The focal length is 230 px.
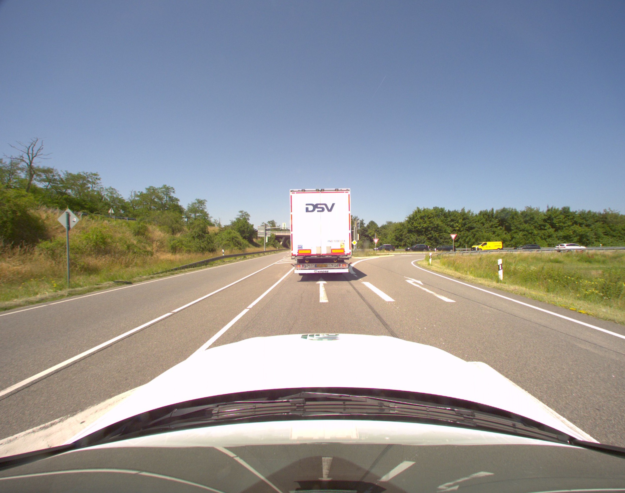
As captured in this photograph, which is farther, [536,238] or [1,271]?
[536,238]

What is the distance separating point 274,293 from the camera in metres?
7.59

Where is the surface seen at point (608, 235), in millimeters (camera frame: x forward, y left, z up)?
(53567, -66795, 2237)

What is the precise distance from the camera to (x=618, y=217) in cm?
5731

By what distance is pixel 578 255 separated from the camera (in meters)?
35.1

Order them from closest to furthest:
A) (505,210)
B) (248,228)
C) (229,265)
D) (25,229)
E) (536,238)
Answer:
(25,229)
(229,265)
(536,238)
(505,210)
(248,228)

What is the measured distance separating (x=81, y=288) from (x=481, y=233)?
62.9 meters

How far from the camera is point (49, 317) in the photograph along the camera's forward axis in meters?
5.35

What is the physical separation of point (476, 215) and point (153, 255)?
216ft

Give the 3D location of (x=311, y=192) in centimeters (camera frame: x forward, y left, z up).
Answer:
(993, 21, 219)

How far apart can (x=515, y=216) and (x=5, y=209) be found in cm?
7574

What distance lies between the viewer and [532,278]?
11.4m

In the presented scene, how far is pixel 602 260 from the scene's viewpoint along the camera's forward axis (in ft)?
112

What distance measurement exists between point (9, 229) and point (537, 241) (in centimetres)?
7597

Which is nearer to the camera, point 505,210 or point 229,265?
point 229,265

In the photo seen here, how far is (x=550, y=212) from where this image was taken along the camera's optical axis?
5373 cm

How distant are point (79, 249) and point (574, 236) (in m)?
80.9

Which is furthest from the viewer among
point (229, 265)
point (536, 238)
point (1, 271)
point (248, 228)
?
point (248, 228)

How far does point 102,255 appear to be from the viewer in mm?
15579

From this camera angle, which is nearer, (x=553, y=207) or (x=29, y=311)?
(x=29, y=311)

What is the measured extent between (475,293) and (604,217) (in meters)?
80.2

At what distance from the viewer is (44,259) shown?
12.1m

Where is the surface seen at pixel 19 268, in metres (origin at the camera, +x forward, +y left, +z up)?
(10.85, 13.77, -1.06)
